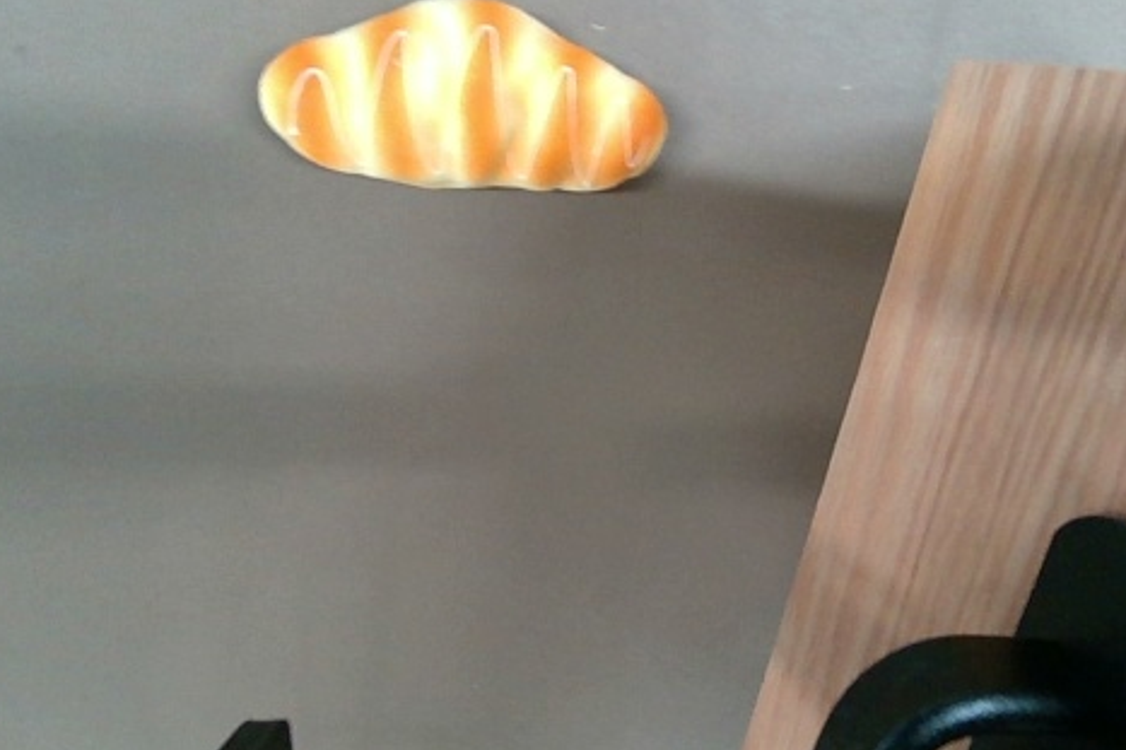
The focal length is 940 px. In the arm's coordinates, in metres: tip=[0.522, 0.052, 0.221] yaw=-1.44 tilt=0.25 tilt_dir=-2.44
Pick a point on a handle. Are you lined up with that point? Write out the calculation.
Handle: pixel (1107, 616)
Going straight down, the gripper lands at: (517, 317)
Gap right in the picture ≈ 0.075 m
Gap up in the picture ≈ 0.029 m (measured parallel to the ground, though from here the point appears below the landing spot)
Picture right, in the arm's axes = (cos(yaw), sin(yaw)) = (cos(-1.44), sin(-1.44)) = (0.130, -0.991)
Picture up, in the arm's axes = (-sin(yaw), cos(yaw)) = (0.991, 0.130)
Move = gap right × picture right + gap up × picture up = 0.075 × (0.130, -0.991) + 0.029 × (0.991, 0.130) = (0.038, -0.071) m
New position = tip + move = (0.522, 0.052) + (0.038, -0.071) = (0.560, -0.019) m
Distance to move = √(0.038² + (-0.071)²) = 0.081 m
Lined up (within 0.02 m)? 0.081 ≥ 0.02, so no
